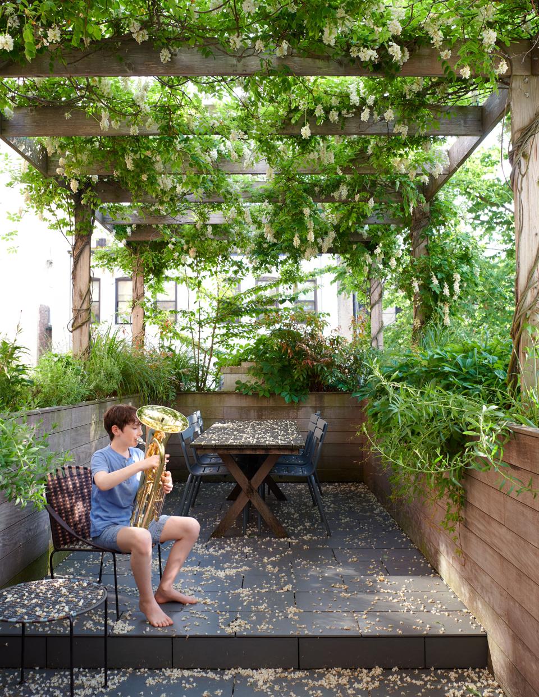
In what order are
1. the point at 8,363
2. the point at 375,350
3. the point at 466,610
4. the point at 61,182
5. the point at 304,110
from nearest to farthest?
the point at 466,610 < the point at 8,363 < the point at 304,110 < the point at 61,182 < the point at 375,350

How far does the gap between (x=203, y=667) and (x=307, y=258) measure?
5.87 metres

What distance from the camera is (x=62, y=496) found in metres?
3.17

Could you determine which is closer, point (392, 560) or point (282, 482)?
point (392, 560)

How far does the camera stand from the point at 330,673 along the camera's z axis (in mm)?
2637

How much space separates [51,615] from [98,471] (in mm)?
885

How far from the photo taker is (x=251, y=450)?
4.26 meters

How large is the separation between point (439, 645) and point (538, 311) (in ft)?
5.56

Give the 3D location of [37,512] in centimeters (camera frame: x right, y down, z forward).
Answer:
(-138, 98, 338)

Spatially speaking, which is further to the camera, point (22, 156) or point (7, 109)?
point (22, 156)

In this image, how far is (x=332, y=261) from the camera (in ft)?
47.5

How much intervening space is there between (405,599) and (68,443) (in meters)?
2.46

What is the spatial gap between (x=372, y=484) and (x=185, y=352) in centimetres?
311

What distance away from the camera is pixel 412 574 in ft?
11.8

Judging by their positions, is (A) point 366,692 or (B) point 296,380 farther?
(B) point 296,380

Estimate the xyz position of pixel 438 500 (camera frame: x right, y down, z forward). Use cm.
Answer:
(107, 96, 360)

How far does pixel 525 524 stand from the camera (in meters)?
2.33

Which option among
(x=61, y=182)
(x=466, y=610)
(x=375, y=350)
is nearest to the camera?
(x=466, y=610)

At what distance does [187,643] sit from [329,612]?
0.76 metres

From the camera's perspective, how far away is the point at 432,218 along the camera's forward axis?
6355 millimetres

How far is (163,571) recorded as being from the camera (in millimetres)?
3578

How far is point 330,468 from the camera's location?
6777 mm

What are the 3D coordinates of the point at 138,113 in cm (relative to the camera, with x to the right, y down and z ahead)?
(-102, -183, 443)
